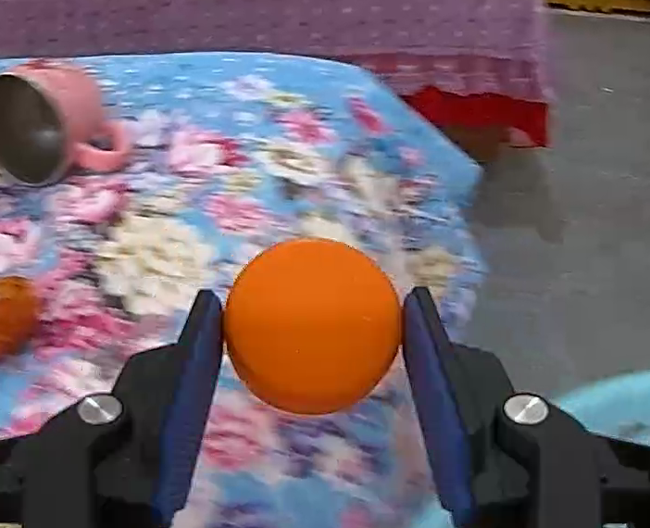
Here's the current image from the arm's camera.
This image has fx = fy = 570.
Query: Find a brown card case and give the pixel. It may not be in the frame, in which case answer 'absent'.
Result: absent
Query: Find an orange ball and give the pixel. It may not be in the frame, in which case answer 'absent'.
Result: (313, 329)
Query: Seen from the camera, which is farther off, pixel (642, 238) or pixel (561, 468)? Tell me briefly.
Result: Farther: pixel (642, 238)
